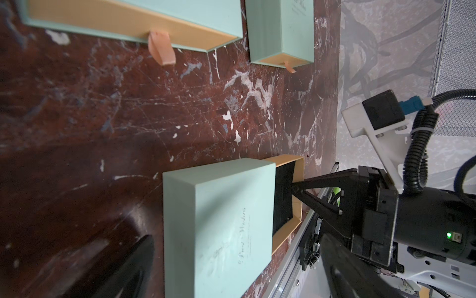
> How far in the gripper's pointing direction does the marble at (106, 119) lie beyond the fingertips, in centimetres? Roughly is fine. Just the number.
2
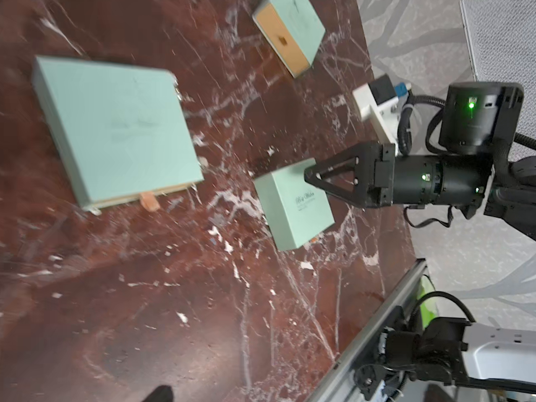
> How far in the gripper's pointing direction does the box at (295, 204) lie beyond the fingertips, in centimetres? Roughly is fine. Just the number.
27
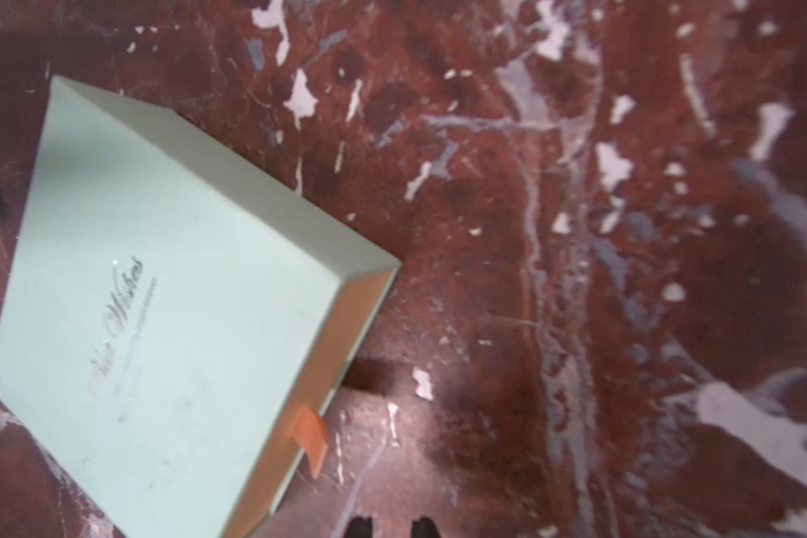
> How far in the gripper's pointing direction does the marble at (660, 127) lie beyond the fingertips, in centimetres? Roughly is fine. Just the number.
3
